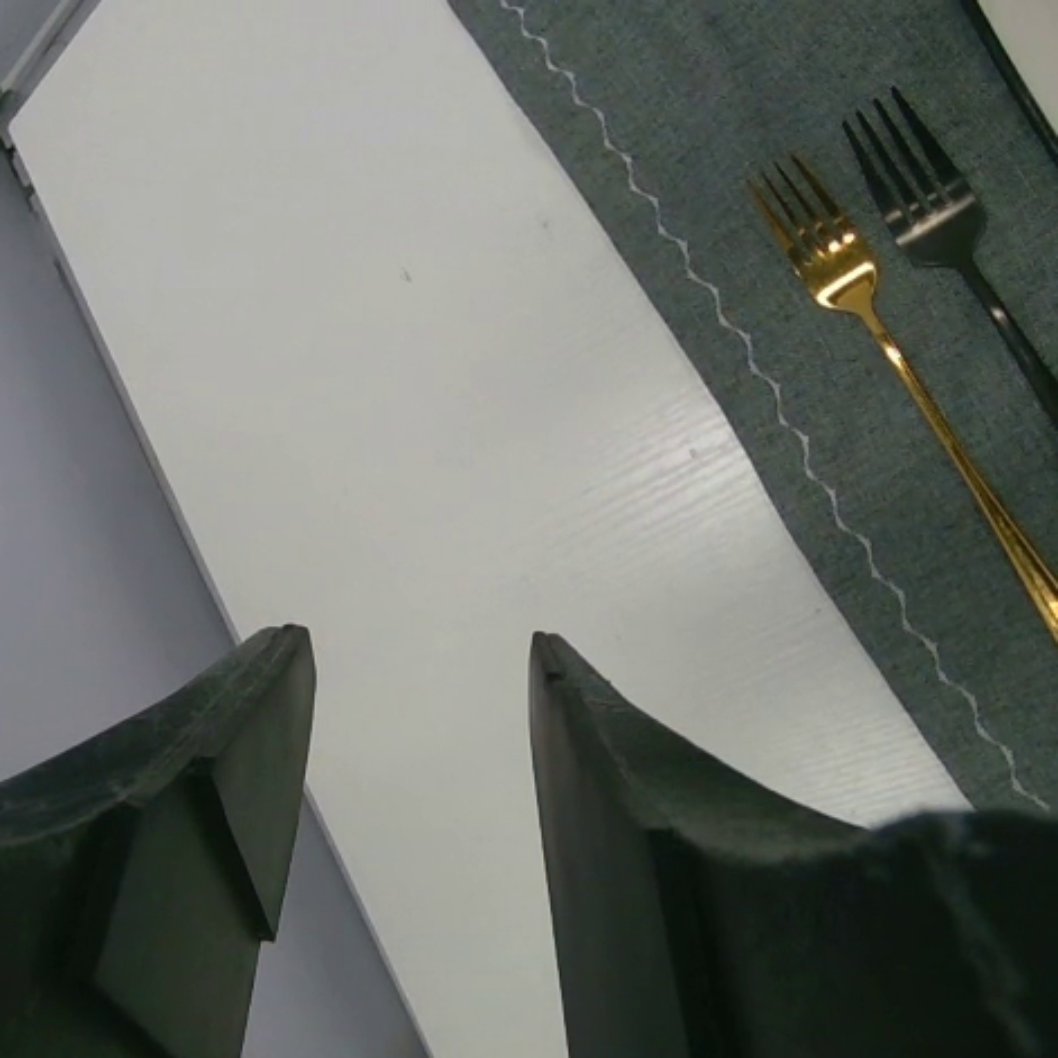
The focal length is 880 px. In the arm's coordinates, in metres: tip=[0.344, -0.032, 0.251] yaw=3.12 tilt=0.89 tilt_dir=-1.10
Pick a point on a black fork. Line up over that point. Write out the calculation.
Black fork: pixel (935, 214)
Where the gripper would land: (736, 518)
Error right in the picture ≈ 0.064 m
Error up in the picture ≈ 0.109 m
Picture right, in the arm's axes = (cos(yaw), sin(yaw)) = (cos(3.12), sin(3.12)) = (-1.000, 0.022)
Picture up, in the arm's axes = (-sin(yaw), cos(yaw)) = (-0.022, -1.000)
Move = error right * picture right + error up * picture up = 0.064 * (-1.000, 0.022) + 0.109 * (-0.022, -1.000) = (-0.066, -0.108) m
Target = tip + move = (0.344, -0.032) + (-0.066, -0.108) = (0.278, -0.140) m
Length of the move = sqrt((-0.066)^2 + (-0.108)^2) = 0.127 m
Lined up before the move (within 0.02 m)? 0.127 >= 0.02, so no
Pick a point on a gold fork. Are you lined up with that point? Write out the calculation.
Gold fork: pixel (825, 248)
Where the gripper would land: (736, 518)
Error right in the picture ≈ 0.029 m
Error up in the picture ≈ 0.102 m
Picture right, in the arm's axes = (cos(yaw), sin(yaw)) = (cos(3.12), sin(3.12)) = (-1.000, 0.022)
Picture up, in the arm's axes = (-sin(yaw), cos(yaw)) = (-0.022, -1.000)
Move = error right * picture right + error up * picture up = 0.029 * (-1.000, 0.022) + 0.102 * (-0.022, -1.000) = (-0.031, -0.101) m
Target = tip + move = (0.344, -0.032) + (-0.031, -0.101) = (0.313, -0.133) m
Length of the move = sqrt((-0.031)^2 + (-0.101)^2) = 0.106 m
Lined up (within 0.02 m)? 0.106 >= 0.02, so no
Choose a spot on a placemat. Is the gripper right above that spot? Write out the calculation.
Placemat: pixel (670, 99)
Where the gripper would land: (736, 518)
Error right in the picture ≈ -0.032 m
Error up in the picture ≈ 0.162 m
Picture right, in the arm's axes = (cos(yaw), sin(yaw)) = (cos(3.12), sin(3.12)) = (-1.000, 0.022)
Picture up, in the arm's axes = (-sin(yaw), cos(yaw)) = (-0.022, -1.000)
Move = error right * picture right + error up * picture up = -0.032 * (-1.000, 0.022) + 0.162 * (-0.022, -1.000) = (0.028, -0.163) m
Target = tip + move = (0.344, -0.032) + (0.028, -0.163) = (0.372, -0.195) m
Length of the move = sqrt(0.028^2 + (-0.163)^2) = 0.165 m
Lined up (within 0.02 m)? 0.165 >= 0.02, so no
